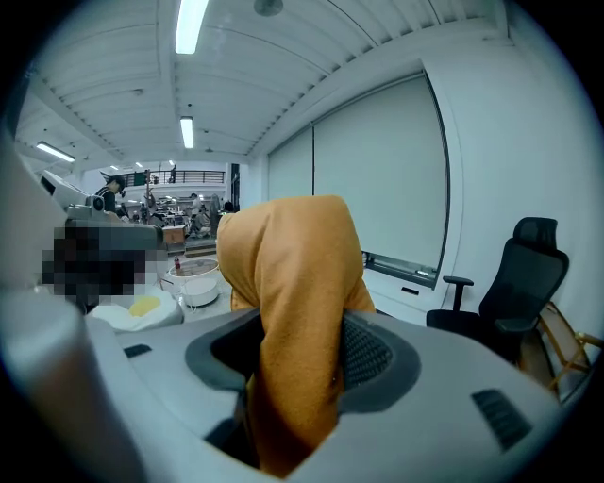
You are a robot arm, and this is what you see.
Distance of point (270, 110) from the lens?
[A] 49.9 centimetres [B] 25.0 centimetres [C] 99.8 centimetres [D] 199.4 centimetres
D
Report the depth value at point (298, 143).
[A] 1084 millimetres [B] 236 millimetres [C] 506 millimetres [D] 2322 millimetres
D
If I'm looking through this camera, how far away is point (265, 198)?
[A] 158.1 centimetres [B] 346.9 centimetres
B
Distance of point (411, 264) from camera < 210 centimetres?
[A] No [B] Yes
B
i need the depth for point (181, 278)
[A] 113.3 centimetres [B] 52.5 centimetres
A
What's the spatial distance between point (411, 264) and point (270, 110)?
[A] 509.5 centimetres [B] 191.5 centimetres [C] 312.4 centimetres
C
